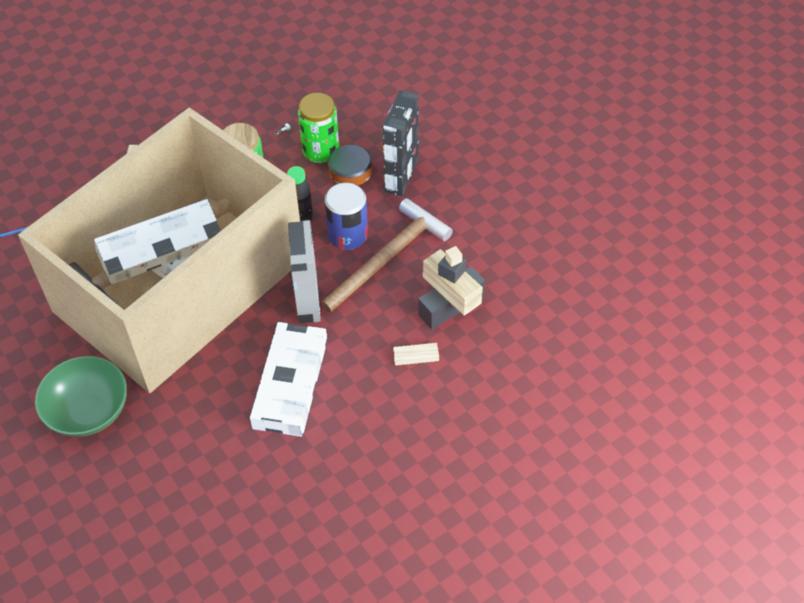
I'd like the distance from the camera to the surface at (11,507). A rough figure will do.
1.9 metres
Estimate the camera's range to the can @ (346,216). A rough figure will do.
2.1 metres
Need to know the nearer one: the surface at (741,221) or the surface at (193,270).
the surface at (193,270)
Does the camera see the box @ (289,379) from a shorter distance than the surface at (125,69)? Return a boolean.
true
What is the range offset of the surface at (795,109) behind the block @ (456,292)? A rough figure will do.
0.4 metres
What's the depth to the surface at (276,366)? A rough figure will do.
2.0 metres
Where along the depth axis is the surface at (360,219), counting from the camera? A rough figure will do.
2.1 metres
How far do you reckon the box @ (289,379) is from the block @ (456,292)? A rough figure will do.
0.3 metres
